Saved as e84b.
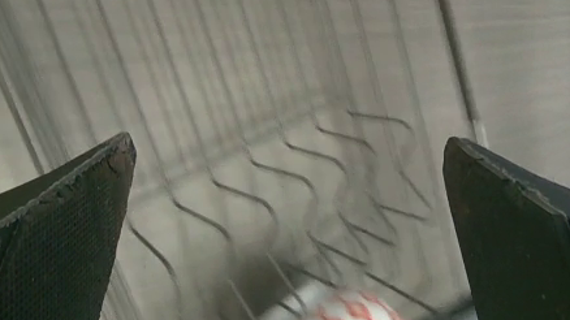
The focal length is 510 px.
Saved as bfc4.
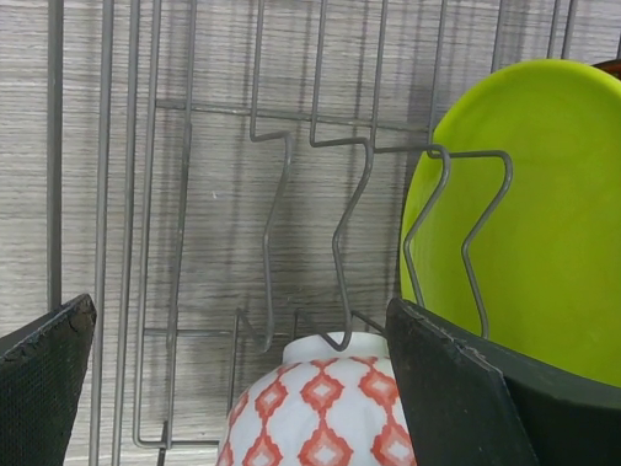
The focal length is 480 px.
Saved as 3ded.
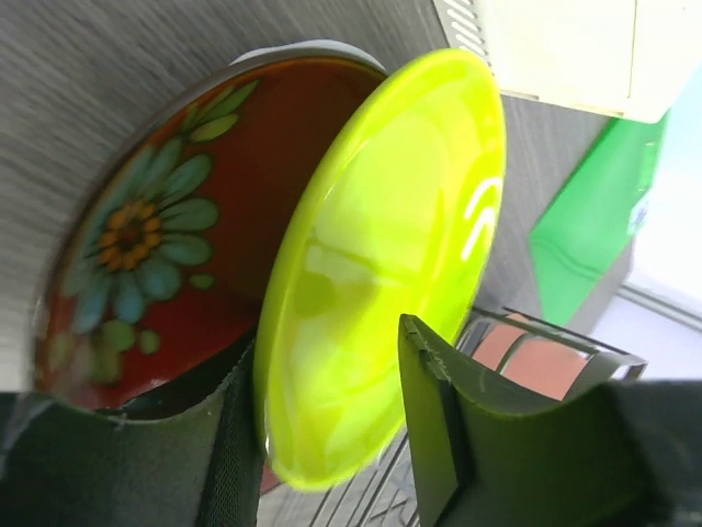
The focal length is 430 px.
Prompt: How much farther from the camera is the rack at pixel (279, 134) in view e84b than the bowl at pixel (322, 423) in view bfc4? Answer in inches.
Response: 8.9 inches

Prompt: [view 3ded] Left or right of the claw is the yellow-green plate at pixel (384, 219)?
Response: Right

